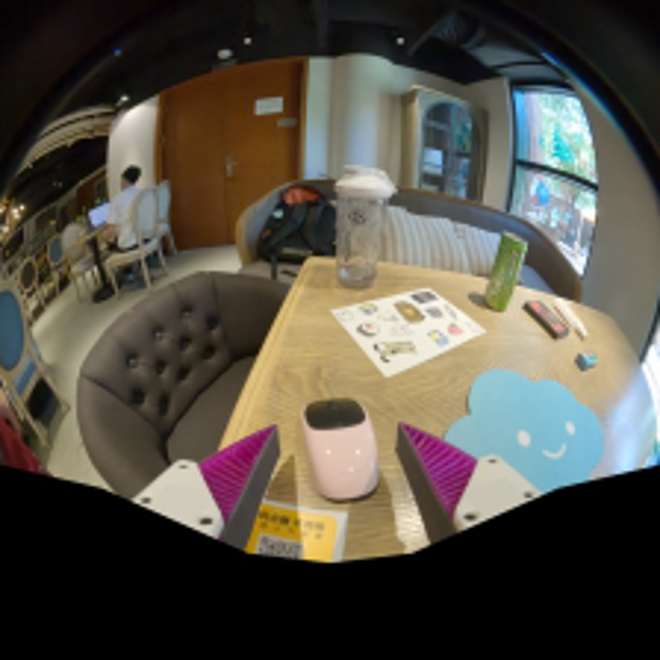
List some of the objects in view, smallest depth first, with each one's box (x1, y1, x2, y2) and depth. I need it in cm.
yellow QR code card: [245, 501, 348, 563]; 15.6 cm
pink computer mouse: [301, 398, 380, 501]; 20.4 cm
clear plastic tumbler: [336, 165, 395, 289]; 35.6 cm
green can: [486, 233, 527, 312]; 35.8 cm
white sticker sheet: [333, 289, 486, 377]; 37.0 cm
brown leather armchair: [77, 271, 289, 498]; 48.1 cm
striped sofa: [236, 180, 580, 301]; 115.3 cm
black backpack: [256, 192, 336, 280]; 115.8 cm

